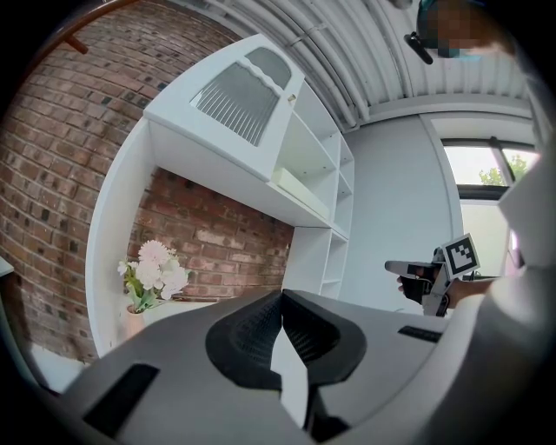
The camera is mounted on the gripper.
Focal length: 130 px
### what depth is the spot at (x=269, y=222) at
around 72.4 cm

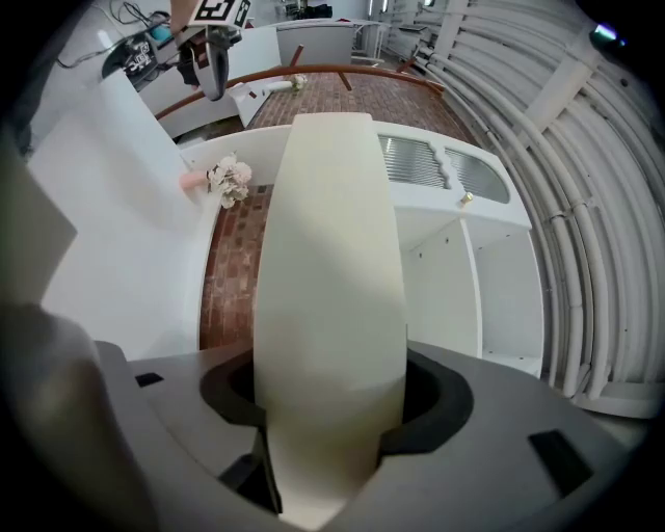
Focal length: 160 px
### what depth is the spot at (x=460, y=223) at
around 27.7 cm

